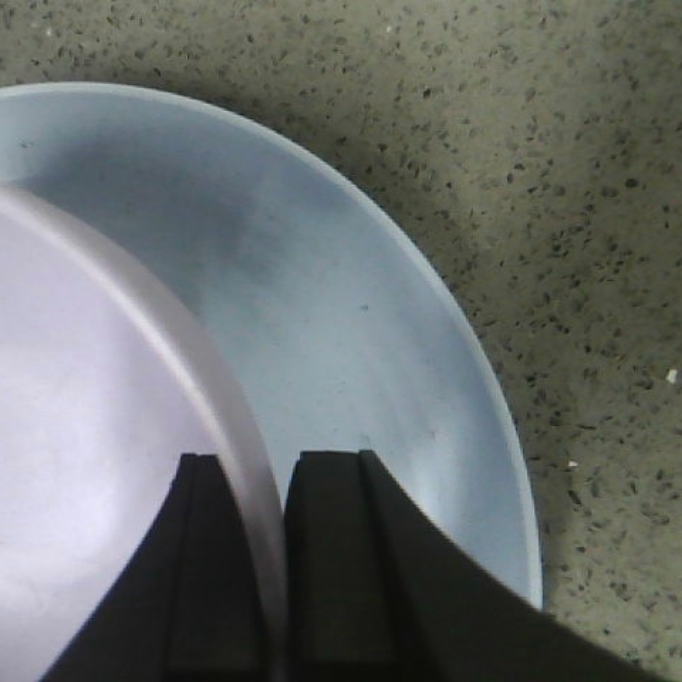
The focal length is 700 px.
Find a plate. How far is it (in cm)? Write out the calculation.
Position in the image: (351, 348)
Endpoints: (29, 85), (537, 532)
Size in pixels = sqrt((537 - 29)^2 + (532 - 85)^2) = 677 px
True size ≈ 15.6 cm
Distance from the camera = focal length * true size / size in pixels = 700 * 15.6 / 677 = 16.1 cm
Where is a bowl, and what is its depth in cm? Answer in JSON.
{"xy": [19, 384], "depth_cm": 16.2}
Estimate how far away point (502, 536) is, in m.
0.148
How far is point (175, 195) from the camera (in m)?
0.180
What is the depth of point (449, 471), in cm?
15.3
